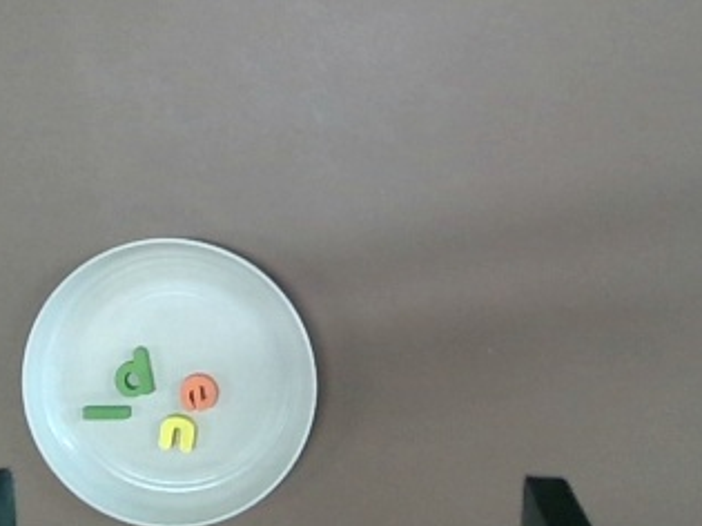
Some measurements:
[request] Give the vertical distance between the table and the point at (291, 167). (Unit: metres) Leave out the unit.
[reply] 0.000
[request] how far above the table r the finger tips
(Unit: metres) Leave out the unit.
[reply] 0.430
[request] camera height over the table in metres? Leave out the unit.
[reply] 0.590
